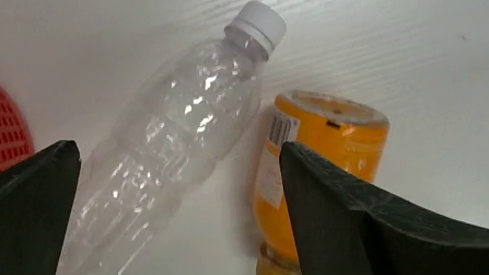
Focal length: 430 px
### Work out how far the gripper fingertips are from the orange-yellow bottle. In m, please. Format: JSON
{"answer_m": 0.105}

